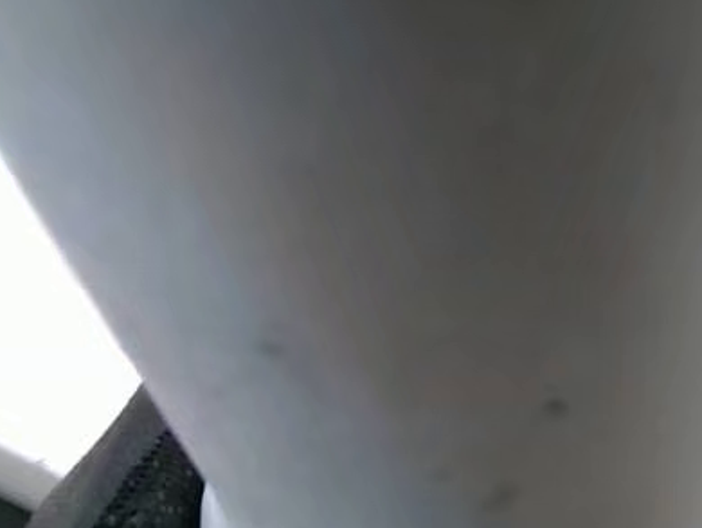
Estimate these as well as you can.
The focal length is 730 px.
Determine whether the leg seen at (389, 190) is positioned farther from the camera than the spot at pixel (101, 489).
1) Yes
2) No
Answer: 2
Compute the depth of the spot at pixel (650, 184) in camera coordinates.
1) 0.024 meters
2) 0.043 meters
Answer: 2
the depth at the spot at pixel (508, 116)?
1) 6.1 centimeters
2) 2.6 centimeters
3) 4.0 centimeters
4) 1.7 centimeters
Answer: 3
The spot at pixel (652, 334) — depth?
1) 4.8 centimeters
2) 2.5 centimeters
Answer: 1
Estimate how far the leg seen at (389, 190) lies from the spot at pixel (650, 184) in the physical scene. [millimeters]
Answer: 16 millimeters.
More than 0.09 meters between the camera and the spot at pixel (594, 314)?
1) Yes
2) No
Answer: 2
